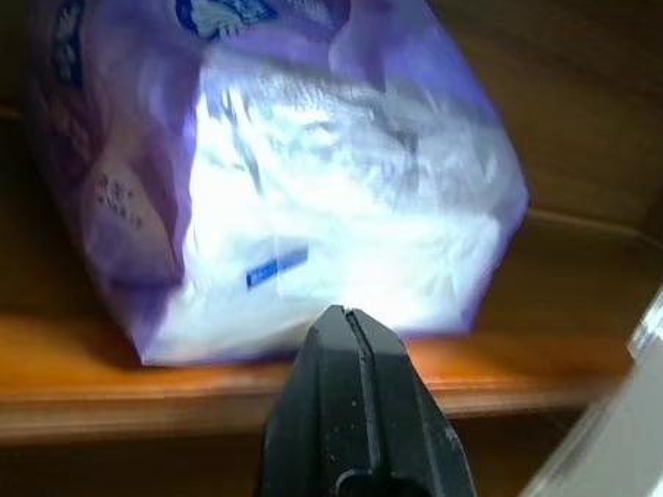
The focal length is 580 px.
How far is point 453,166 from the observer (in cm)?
14.0

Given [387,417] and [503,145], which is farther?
[503,145]

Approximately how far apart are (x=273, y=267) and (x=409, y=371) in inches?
1.35

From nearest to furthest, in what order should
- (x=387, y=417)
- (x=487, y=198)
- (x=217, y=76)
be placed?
(x=387, y=417) < (x=217, y=76) < (x=487, y=198)

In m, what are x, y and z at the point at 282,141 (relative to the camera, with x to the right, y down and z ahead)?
(-0.009, -0.020, 0.112)

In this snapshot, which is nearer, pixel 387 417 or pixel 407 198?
pixel 387 417

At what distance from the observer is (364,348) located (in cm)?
9.6

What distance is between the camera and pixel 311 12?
0.471 feet

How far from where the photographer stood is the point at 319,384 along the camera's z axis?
80mm

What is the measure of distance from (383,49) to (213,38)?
44 mm

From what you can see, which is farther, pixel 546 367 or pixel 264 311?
pixel 546 367

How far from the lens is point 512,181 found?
15.4 centimetres

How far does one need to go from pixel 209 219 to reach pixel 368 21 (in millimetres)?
75

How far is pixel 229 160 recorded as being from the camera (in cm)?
10.6

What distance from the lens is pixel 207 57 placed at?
112 millimetres

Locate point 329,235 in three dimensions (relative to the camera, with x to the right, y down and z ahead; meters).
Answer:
(-0.001, -0.003, 0.117)

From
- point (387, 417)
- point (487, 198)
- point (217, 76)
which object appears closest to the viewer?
point (387, 417)

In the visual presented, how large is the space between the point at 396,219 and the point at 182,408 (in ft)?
0.194

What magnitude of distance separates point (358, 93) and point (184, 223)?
5.2cm

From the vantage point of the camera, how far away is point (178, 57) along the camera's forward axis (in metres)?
0.118

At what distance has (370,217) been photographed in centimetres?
12.2

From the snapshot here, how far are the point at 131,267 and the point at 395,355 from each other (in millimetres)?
57

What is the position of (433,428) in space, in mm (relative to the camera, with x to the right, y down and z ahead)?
(14, 24, 77)
